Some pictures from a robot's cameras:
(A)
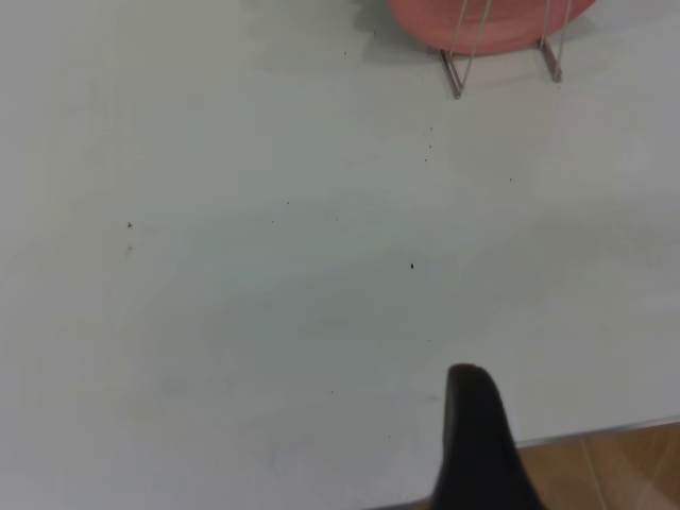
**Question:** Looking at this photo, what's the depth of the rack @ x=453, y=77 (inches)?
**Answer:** 21.8 in

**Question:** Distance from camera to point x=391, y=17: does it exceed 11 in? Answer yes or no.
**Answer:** yes

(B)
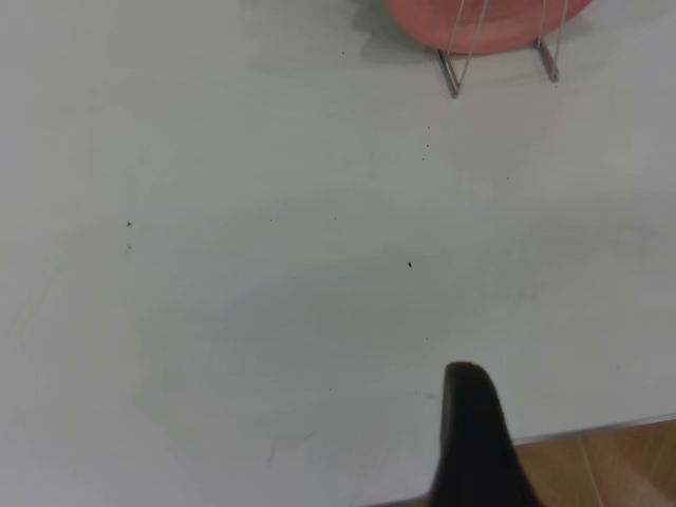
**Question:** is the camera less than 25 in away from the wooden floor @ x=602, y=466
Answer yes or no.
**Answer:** yes

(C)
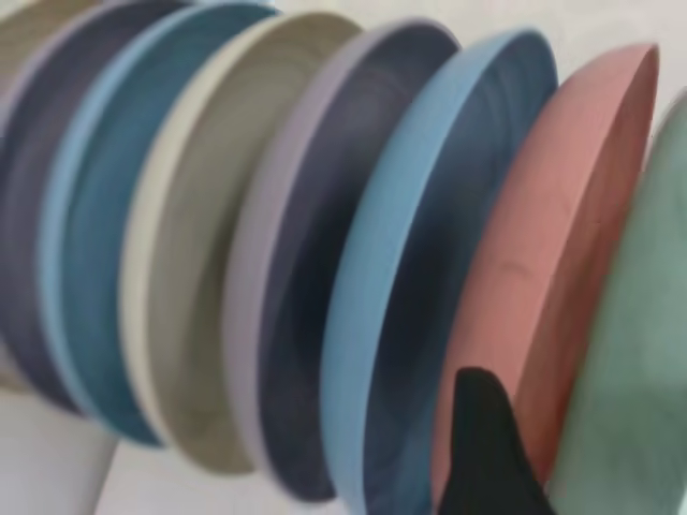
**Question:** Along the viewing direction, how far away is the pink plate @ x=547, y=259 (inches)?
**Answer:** 6.1 in

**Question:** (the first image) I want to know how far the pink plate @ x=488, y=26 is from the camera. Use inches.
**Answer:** 21.8 in

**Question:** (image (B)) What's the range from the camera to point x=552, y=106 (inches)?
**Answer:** 21.1 in

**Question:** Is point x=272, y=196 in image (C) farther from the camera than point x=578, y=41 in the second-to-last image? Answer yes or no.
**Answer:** no

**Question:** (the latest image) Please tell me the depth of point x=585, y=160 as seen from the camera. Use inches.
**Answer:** 6.3 in

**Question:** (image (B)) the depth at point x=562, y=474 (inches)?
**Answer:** 15.8 in

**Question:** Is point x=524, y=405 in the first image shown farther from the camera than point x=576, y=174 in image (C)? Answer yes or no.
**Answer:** yes

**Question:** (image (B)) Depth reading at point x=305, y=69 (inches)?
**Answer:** 22.2 in

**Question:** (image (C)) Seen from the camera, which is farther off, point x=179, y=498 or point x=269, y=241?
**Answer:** point x=179, y=498

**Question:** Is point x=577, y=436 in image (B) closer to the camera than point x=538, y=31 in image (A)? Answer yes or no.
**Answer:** yes

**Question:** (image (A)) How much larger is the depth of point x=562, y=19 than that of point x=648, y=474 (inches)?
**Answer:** 5.8 in

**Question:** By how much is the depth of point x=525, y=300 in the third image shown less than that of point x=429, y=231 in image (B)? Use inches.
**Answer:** 13.0 in

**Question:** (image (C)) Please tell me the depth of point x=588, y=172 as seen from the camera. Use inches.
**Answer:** 6.3 in

